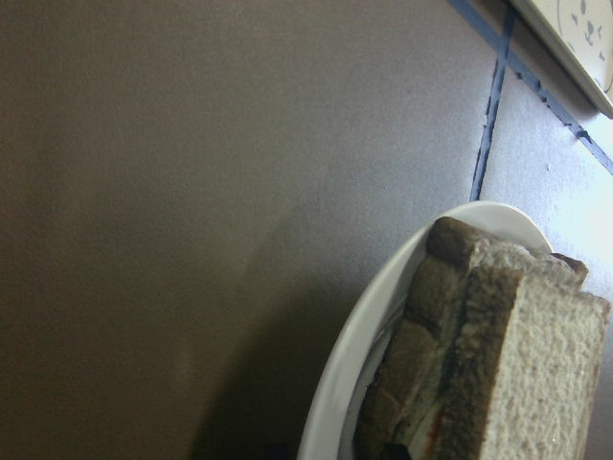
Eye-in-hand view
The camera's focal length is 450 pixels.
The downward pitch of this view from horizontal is 51°.
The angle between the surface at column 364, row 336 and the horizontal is 15°.
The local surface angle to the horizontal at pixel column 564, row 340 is 1°.
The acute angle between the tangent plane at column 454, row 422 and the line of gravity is 5°.
